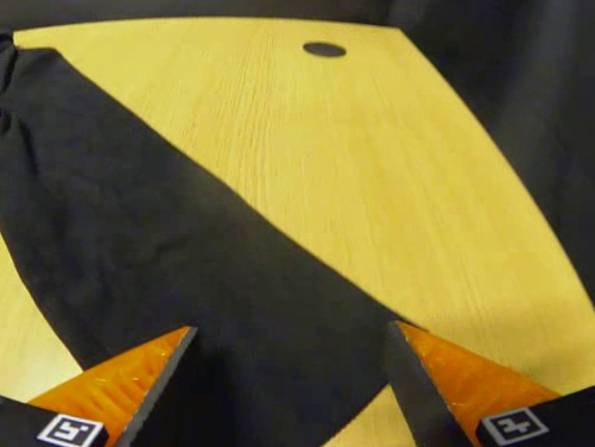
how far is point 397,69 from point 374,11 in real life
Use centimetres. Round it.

25 centimetres

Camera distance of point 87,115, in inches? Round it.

Point 87,115 sits about 12 inches away.

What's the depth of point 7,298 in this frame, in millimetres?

That's 174 millimetres.

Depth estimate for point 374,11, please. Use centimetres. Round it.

Roughly 59 centimetres from the viewpoint.

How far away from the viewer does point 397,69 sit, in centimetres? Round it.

I'd say 45 centimetres.

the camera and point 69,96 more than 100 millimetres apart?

Yes

